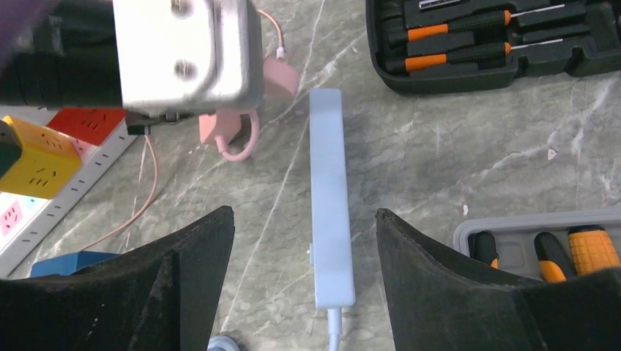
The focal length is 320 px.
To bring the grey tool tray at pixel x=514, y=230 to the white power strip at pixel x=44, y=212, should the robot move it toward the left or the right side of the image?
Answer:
left
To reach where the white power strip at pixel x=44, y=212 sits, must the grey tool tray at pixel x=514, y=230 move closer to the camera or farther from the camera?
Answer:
farther
